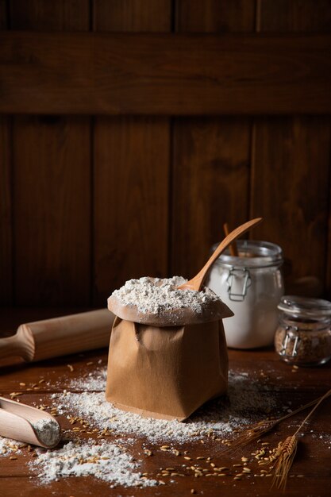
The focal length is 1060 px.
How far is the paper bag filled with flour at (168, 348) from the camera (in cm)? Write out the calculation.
Opposite edges: (177, 277), (178, 420)
Physical size: about 17.2 cm
Apparent size = sqrt((178 - 177)^2 + (420 - 277)^2) = 143 px
Depth = focal length * physical size / apparent size = 1060 * 17.2 / 143 = 127.5 cm
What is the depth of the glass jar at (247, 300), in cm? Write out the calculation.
Opposite edges: (245, 239), (245, 349)
Physical size: about 15.5 cm
Apparent size = 349 - 239 = 110 px
Depth = focal length * physical size / apparent size = 1060 * 15.5 / 110 = 149.4 cm
